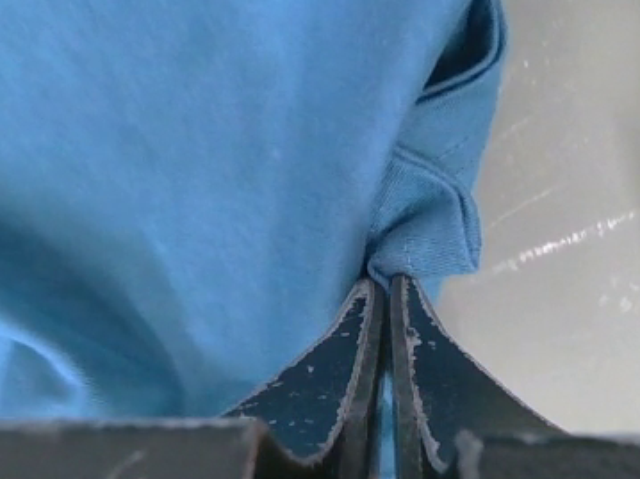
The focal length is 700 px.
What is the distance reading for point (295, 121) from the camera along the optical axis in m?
0.157

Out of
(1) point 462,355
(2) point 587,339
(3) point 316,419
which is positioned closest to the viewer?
(3) point 316,419

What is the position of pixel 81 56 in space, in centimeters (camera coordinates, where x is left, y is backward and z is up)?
(5.1, -15.4, 3.9)

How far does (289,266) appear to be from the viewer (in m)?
0.168

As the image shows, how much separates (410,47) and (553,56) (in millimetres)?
34

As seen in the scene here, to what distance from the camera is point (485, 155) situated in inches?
6.31

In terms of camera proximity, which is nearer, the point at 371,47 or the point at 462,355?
the point at 462,355

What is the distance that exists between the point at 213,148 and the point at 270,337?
48mm

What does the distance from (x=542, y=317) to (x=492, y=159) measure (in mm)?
44

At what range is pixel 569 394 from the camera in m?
0.180

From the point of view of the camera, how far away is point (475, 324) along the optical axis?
0.571 feet

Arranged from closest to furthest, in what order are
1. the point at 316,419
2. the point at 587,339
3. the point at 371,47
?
the point at 316,419
the point at 371,47
the point at 587,339

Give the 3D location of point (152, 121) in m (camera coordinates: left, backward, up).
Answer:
(0.037, -0.159, 0.026)

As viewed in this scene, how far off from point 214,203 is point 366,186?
0.036 metres

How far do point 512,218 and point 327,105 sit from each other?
5.2 centimetres

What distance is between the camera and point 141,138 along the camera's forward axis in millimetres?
160

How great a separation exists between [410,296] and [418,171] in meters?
0.038

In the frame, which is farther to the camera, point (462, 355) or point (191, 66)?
point (191, 66)

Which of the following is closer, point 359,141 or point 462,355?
point 462,355

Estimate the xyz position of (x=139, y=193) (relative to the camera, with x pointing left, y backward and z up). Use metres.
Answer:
(0.040, -0.164, 0.011)

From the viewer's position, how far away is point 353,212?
159mm

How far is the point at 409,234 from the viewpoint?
0.158m

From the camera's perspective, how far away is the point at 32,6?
0.150 m
